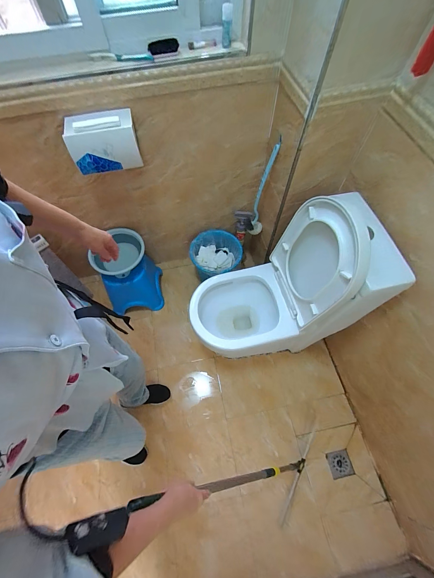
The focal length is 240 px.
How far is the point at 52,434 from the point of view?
0.377 metres

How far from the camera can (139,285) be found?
1278 mm

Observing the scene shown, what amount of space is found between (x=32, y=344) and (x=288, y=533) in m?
1.238

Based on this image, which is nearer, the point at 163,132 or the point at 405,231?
the point at 405,231

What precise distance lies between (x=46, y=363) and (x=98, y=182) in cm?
98.4

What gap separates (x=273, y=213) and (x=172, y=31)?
0.733m

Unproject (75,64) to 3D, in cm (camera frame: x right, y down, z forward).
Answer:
(-42.3, -66.0, 76.0)

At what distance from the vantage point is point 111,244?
58.6cm

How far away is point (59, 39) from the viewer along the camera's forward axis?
2.418 ft

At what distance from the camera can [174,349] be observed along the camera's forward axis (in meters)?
1.300

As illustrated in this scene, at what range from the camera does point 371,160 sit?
2.904 feet

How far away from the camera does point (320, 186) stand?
3.163 feet

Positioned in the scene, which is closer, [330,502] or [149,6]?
[149,6]

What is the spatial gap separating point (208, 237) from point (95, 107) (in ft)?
2.326

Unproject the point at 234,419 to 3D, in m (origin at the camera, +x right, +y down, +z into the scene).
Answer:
(0.085, 0.638, 1.137)

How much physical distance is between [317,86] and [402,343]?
810mm

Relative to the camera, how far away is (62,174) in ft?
3.087

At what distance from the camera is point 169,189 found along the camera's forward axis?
114.4 cm

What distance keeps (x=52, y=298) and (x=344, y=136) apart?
95.6 cm

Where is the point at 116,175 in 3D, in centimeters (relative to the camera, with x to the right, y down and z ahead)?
(-41.4, -45.5, 102.0)

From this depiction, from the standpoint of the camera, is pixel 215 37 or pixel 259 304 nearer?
pixel 215 37
